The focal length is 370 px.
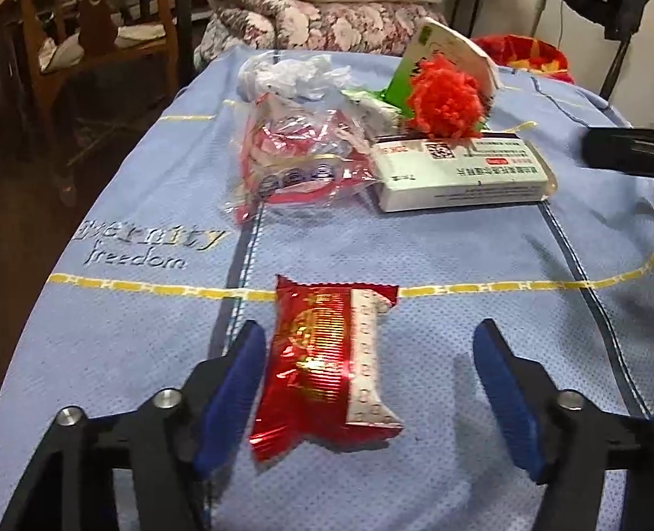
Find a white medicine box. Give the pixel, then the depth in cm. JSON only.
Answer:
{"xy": [462, 180], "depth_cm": 17.1}

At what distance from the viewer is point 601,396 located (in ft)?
0.361

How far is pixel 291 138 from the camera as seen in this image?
0.166 meters

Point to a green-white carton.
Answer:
(447, 50)

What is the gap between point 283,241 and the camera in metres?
0.165

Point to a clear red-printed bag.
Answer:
(298, 159)

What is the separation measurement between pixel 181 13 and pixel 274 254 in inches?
62.87

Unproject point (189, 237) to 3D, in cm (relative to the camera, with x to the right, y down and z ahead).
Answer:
(-6.5, -1.2, 16.3)

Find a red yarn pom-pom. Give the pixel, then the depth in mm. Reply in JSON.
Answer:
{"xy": [444, 103], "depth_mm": 169}

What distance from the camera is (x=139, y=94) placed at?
1446mm

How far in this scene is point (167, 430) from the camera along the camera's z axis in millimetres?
67

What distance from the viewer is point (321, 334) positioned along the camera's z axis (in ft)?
0.341

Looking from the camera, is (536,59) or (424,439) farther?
(536,59)

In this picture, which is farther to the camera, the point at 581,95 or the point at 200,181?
the point at 581,95

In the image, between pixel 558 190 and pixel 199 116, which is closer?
pixel 558 190

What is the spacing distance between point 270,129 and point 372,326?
0.110 meters

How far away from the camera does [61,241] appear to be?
2.695ft

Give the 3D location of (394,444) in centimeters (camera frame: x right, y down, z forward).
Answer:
(2.0, 5.7, 10.5)

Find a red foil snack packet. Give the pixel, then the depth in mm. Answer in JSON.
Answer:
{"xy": [325, 358], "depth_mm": 98}

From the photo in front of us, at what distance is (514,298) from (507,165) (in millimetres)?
81

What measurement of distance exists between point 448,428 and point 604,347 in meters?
0.085

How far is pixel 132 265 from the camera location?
0.150 m
